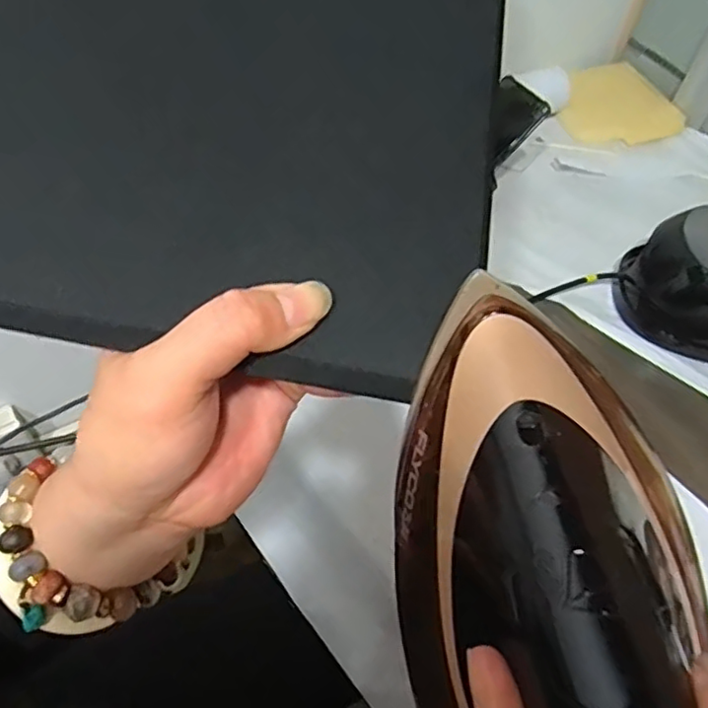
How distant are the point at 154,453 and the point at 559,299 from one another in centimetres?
57.0

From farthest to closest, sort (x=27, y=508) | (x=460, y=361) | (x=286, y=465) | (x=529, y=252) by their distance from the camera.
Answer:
1. (x=529, y=252)
2. (x=286, y=465)
3. (x=27, y=508)
4. (x=460, y=361)

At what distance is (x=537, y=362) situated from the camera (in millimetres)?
176

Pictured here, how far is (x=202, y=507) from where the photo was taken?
222mm

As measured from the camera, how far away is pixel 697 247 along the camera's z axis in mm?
613

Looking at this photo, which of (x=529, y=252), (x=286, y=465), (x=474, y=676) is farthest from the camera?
(x=529, y=252)

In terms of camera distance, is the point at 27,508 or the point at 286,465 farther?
the point at 286,465

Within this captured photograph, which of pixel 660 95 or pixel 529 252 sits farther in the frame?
pixel 660 95

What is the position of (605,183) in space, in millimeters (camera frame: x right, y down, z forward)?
(329, -222, 814)

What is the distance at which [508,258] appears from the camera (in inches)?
27.67

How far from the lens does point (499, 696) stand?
0.495 ft

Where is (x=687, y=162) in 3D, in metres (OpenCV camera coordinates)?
(0.451, -0.259, 0.844)

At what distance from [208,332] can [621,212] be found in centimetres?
73.6

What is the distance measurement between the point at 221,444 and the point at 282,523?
1.162ft

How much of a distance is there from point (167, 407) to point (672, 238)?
0.601 meters

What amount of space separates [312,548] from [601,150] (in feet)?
2.150

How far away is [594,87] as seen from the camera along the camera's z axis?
89.1cm

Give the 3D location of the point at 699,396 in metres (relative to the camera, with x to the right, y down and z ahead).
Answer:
(0.339, 0.042, 0.612)

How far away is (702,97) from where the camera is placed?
0.857 meters

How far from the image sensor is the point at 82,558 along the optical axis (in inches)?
9.56

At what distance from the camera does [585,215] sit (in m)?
0.780
